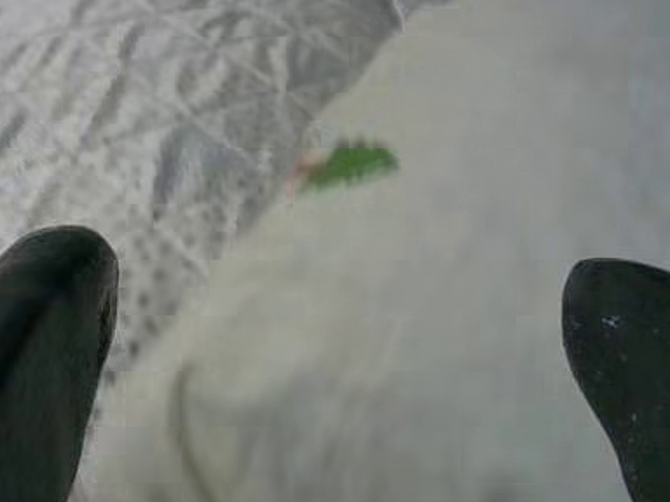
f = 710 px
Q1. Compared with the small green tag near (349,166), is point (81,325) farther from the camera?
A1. no

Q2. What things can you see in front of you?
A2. I can see a small green item with a pinkish end, pale fabric, a grey patterned quilted-looking cloth, and my two dark gripper fingers.

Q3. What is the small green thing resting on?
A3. On pale fabric

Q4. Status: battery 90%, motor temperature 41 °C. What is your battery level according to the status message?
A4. 90%

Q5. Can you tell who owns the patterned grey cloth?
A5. No, I can't tell who owns it from this photo.

